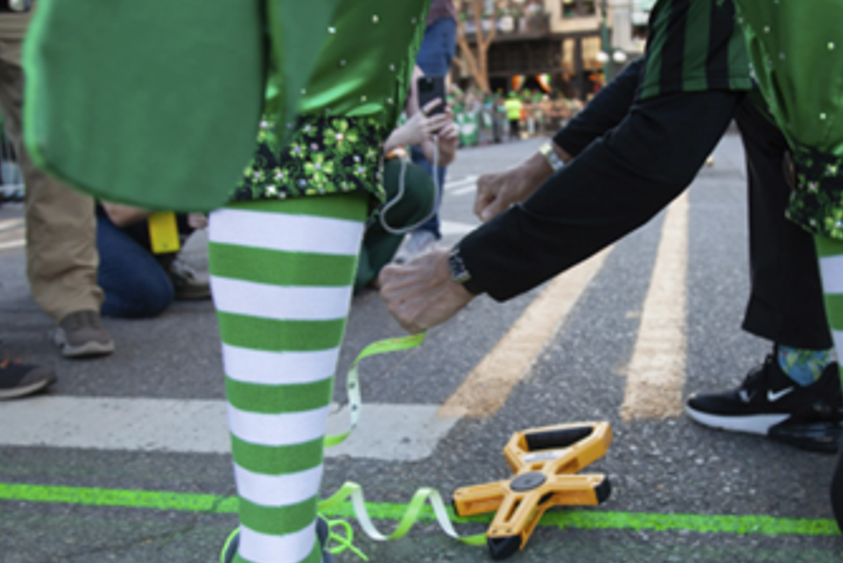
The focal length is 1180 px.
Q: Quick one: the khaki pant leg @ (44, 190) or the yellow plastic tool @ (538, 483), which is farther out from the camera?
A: khaki pant leg
